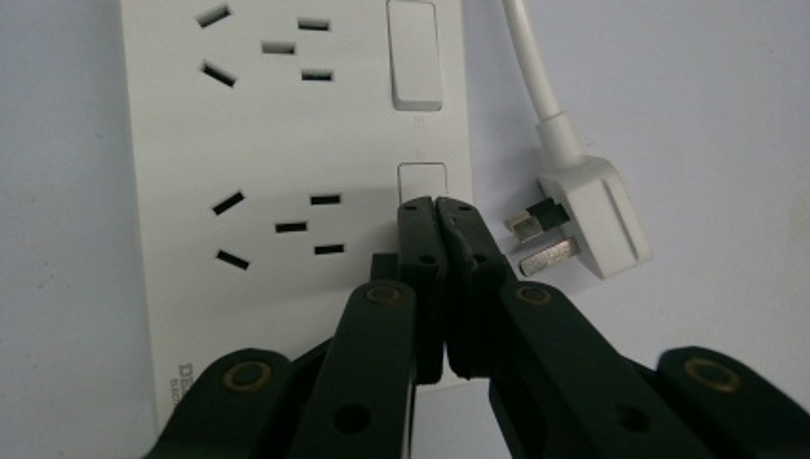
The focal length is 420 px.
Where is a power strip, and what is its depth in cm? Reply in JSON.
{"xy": [298, 100], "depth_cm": 10.3}
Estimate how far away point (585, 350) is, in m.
0.061
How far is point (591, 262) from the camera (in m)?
0.130
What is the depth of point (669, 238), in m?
0.172
